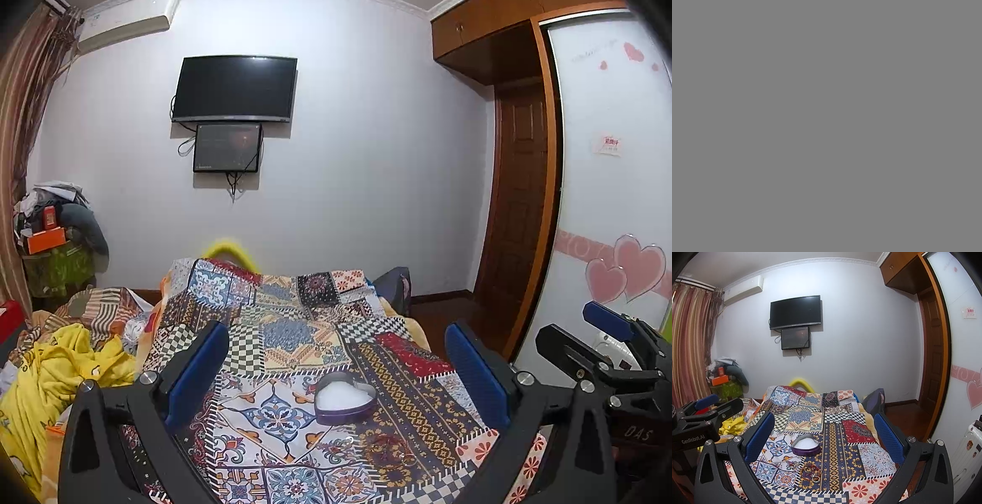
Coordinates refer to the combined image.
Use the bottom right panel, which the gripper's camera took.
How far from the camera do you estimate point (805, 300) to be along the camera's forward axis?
4.474 feet

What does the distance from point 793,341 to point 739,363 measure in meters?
1.048

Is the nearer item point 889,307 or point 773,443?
point 773,443

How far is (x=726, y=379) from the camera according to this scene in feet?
4.297

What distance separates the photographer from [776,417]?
59.0cm

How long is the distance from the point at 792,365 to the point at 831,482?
5.165 feet

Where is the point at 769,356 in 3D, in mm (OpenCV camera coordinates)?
(-788, -350, 1630)

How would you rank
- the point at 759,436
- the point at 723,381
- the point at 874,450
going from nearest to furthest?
the point at 759,436
the point at 874,450
the point at 723,381

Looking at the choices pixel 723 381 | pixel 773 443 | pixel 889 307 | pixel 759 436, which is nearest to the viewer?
pixel 759 436

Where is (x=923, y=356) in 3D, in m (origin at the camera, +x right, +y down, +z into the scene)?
(1.719, -0.409, 1.491)

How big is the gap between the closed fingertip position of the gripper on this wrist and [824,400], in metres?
0.867

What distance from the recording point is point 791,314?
1416 mm

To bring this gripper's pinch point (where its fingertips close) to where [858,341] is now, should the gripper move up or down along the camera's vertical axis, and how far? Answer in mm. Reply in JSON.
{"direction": "up", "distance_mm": 569}

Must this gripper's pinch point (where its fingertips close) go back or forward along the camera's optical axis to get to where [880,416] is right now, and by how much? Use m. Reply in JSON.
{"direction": "back", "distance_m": 0.022}

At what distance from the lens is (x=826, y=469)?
0.915 ft

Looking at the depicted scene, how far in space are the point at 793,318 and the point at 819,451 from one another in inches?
61.78

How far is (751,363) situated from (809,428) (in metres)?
1.645

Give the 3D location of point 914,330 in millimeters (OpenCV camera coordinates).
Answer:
(1530, -835, 1457)

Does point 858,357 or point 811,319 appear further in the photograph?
point 858,357

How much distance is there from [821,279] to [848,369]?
4.785 ft

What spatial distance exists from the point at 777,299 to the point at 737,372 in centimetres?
127.5

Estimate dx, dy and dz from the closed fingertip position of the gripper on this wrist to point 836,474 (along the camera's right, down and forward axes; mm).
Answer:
(39, 226, 130)

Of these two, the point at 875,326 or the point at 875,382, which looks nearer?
the point at 875,326

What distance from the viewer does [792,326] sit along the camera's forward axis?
146.0cm

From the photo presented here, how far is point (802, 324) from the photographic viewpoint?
145.0 cm

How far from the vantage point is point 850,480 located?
229 mm

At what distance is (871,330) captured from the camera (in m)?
1.508
